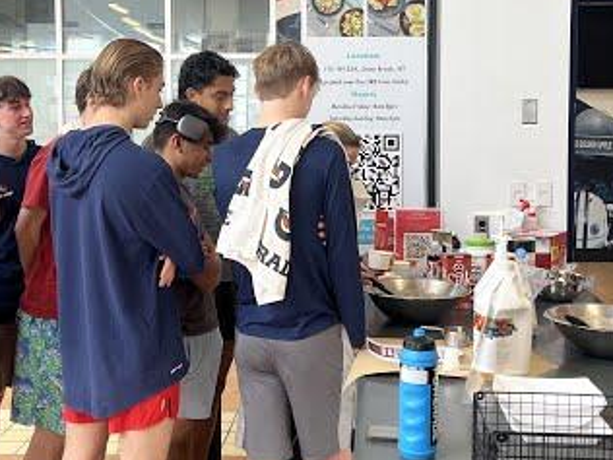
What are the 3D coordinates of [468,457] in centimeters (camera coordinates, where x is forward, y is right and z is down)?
(182, 33, 45)

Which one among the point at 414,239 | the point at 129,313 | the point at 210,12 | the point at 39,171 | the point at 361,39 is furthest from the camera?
the point at 210,12

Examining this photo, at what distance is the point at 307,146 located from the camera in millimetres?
2270

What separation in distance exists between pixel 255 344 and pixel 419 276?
1062 mm

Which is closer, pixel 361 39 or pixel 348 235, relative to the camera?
pixel 348 235

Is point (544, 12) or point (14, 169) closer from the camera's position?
point (14, 169)

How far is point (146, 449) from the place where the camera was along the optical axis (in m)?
2.34

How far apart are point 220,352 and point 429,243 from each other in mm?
1103

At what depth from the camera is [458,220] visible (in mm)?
4511

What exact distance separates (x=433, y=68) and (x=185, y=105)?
204 centimetres

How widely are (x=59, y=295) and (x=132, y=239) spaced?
281mm

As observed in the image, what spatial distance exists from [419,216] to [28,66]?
17.2 feet

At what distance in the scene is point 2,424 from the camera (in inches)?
179

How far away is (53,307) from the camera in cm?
271

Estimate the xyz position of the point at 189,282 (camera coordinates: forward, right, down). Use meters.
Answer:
(2.72, -0.35, 0.16)

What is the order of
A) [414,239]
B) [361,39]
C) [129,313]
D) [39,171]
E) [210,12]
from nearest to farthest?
[129,313] < [39,171] < [414,239] < [361,39] < [210,12]

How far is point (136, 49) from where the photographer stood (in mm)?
2344

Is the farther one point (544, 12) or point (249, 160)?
point (544, 12)

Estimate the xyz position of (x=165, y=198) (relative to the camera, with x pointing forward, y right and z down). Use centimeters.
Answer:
(220, -34, -8)

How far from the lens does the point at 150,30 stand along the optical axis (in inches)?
309

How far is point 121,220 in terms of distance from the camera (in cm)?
217

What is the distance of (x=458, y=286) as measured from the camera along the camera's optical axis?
3.03 m

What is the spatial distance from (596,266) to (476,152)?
16.4 feet
